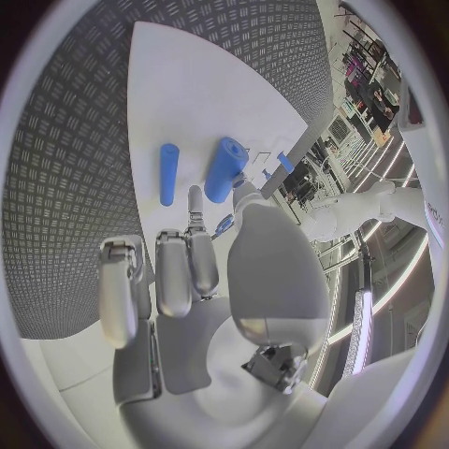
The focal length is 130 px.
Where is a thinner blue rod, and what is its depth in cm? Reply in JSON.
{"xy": [168, 172], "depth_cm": 9.0}
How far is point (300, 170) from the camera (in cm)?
155.1
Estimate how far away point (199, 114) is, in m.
0.086
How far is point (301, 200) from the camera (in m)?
1.773
